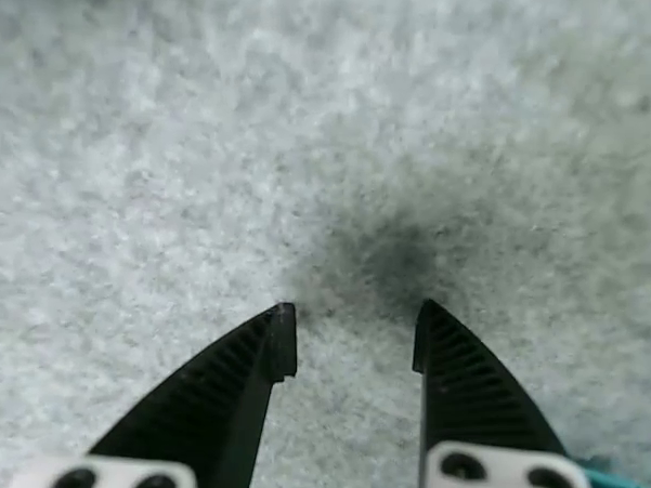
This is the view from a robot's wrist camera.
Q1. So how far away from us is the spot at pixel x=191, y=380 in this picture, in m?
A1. roughly 0.10m

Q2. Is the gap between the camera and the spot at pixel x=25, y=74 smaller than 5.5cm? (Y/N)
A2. N

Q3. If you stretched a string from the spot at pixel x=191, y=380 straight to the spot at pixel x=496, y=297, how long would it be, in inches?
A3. roughly 3in

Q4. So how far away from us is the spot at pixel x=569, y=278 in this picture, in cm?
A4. roughly 12cm

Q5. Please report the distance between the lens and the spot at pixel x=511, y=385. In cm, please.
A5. roughly 9cm

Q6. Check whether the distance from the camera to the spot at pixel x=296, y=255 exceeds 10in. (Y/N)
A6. N

